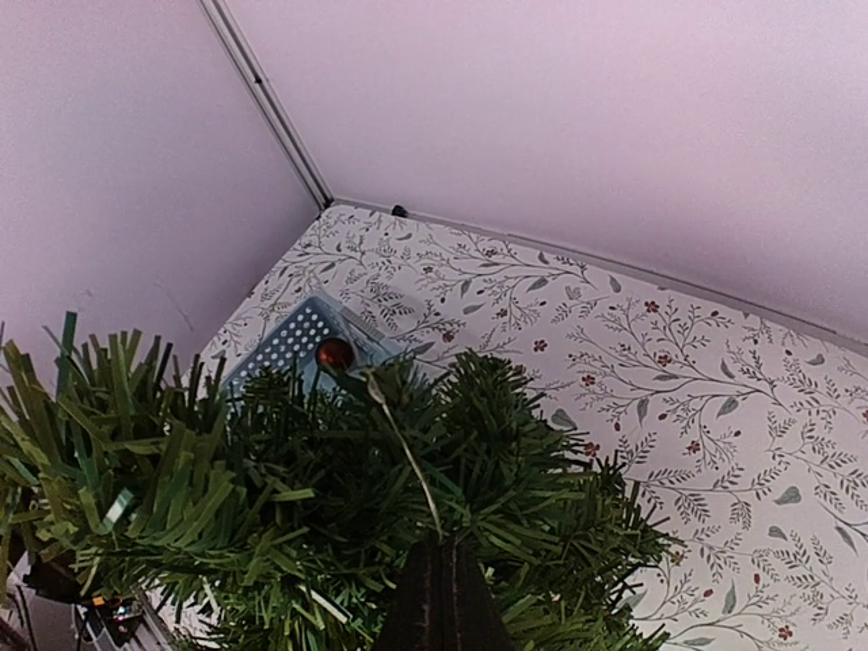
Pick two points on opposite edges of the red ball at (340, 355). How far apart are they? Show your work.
Real size ≈ 4.7 cm
Edge pixels: (318, 348), (353, 359)
Size in pixels = √((353 − 318)² + (359 − 348)²) = 37 px
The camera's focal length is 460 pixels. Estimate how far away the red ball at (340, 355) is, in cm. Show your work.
Depth = focal length × real size ÷ size in pixels = 460 × 4.7 ÷ 37 = 58.4 cm
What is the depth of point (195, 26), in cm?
56.6
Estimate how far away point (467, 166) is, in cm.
61.0
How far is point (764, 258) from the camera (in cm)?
42.8
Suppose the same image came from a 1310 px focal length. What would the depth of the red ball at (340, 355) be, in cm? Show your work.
Depth = focal length × real size ÷ size in pixels = 1310 × 4.7 ÷ 37 = 166.4 cm
